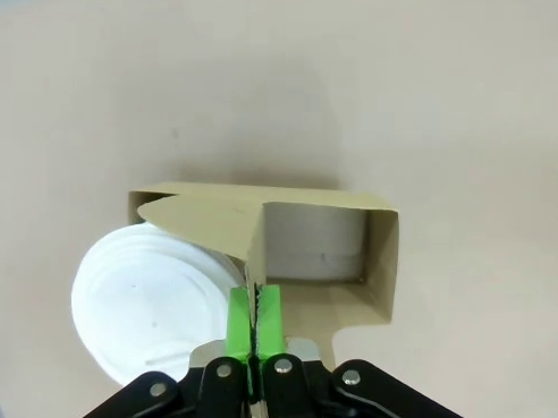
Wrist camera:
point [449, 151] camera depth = 40.6 cm.
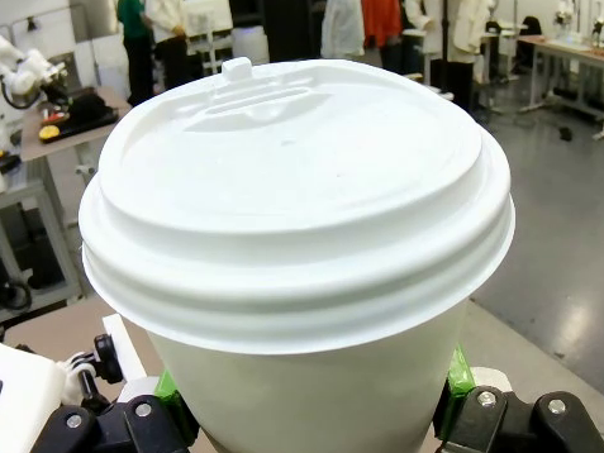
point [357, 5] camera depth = 336.4 cm.
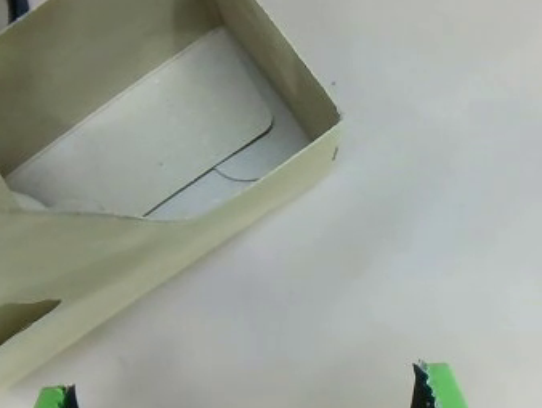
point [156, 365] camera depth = 24.3 cm.
